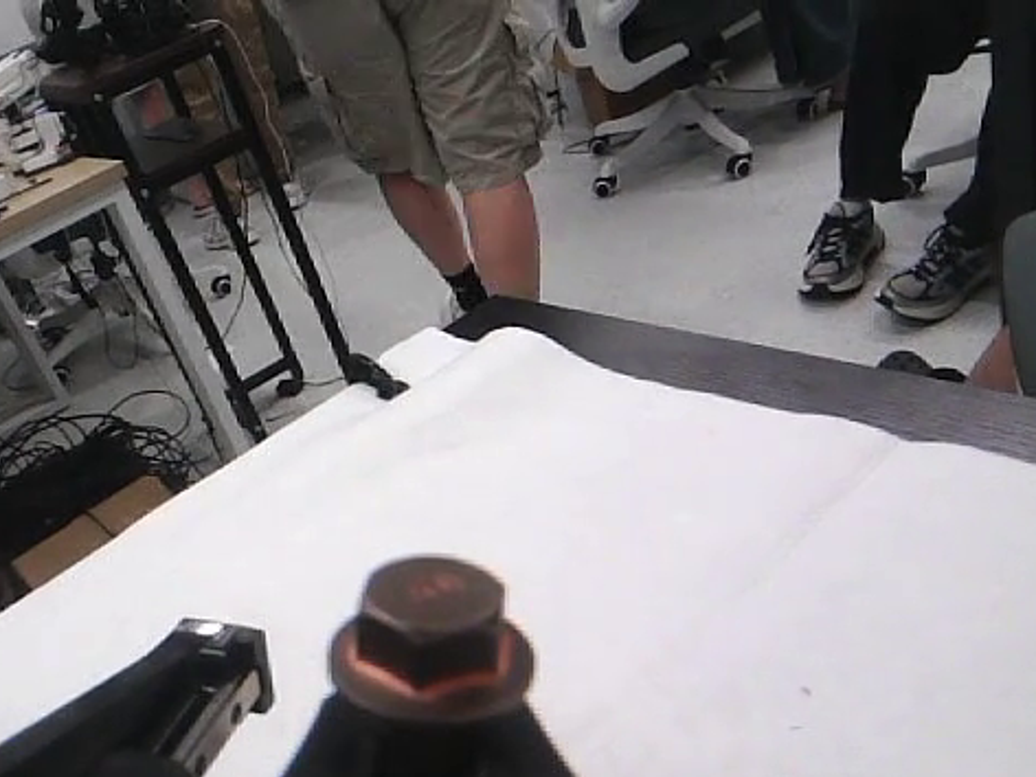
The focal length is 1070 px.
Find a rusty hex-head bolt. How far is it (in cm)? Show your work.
Position in the image: (431, 652)
Edges: (336, 639), (523, 639)
Span in pixels = 523 - 336 = 187 px
Real span ≈ 1.9 cm
Depth = focal length · real span / span in pixels = 1070 · 1.9 / 187 = 10.9 cm
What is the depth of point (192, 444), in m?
2.439
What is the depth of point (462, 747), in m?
0.101
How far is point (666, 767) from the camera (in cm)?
45.2
